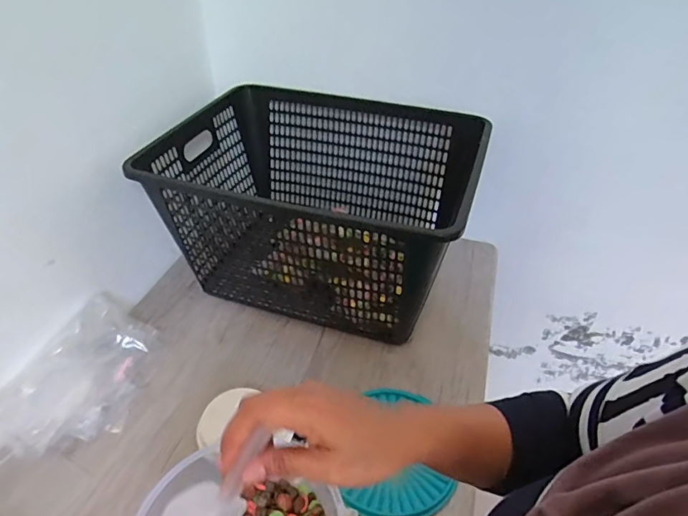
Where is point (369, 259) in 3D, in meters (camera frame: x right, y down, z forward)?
(0.039, 0.003, 0.729)

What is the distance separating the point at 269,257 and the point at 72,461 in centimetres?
42.0

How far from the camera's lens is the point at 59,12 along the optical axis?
3.394 ft

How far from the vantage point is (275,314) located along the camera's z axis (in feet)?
3.065

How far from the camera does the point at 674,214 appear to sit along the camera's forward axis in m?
0.983

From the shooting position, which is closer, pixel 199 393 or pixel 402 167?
pixel 199 393

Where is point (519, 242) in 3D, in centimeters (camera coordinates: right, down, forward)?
(43.2, -3.8, 117.8)

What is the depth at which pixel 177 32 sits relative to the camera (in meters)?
1.037

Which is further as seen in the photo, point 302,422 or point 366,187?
point 366,187

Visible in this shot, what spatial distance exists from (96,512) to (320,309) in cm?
44.7

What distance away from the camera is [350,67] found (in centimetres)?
107.3

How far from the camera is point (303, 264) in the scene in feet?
2.575

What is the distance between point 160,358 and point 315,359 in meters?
0.274

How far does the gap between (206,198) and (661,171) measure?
2.690 ft

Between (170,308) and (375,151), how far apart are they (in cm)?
53.9

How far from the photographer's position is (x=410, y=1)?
75.8 centimetres

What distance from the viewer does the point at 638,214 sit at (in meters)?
1.008

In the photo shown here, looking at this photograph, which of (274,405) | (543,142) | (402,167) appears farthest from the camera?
(402,167)

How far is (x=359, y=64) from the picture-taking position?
3.464 feet

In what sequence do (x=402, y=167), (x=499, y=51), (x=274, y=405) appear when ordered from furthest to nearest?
(x=402, y=167) → (x=499, y=51) → (x=274, y=405)

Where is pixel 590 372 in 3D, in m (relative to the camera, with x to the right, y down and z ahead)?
(0.687, 0.319, 1.338)

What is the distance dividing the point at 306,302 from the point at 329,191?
13.95 inches

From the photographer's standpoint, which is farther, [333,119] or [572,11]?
[333,119]
